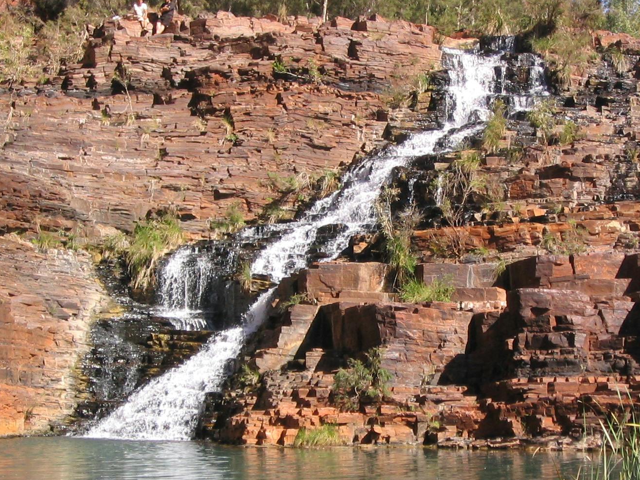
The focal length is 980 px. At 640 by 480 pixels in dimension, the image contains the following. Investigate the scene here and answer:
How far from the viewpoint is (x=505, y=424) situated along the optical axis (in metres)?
16.0

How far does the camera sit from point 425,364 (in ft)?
60.0

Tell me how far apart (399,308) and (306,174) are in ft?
55.2

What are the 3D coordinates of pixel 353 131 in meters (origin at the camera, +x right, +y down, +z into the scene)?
(1.29, -4.11, 37.48)

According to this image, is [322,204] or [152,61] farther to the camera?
[152,61]

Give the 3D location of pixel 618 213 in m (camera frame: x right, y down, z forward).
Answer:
(7.59, -0.69, 24.50)

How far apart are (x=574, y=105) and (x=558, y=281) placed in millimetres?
18578

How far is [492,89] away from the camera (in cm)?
3885

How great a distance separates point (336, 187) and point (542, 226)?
438 inches

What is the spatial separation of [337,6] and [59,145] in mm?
23403

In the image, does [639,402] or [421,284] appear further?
[421,284]

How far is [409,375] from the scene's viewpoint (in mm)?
18073

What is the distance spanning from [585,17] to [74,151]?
82.8 feet

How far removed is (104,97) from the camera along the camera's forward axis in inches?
1459

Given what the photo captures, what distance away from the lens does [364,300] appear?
2085 centimetres

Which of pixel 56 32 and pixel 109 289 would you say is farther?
pixel 56 32

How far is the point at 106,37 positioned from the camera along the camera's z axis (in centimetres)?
3978

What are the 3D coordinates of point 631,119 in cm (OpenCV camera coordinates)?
(1135, -442, 3529)

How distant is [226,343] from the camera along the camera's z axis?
22.5m

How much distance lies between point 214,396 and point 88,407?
325 cm

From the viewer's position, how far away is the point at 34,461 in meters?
15.2

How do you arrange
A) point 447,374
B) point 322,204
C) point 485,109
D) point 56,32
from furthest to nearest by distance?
point 56,32 → point 485,109 → point 322,204 → point 447,374

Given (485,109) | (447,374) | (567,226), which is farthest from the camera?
(485,109)
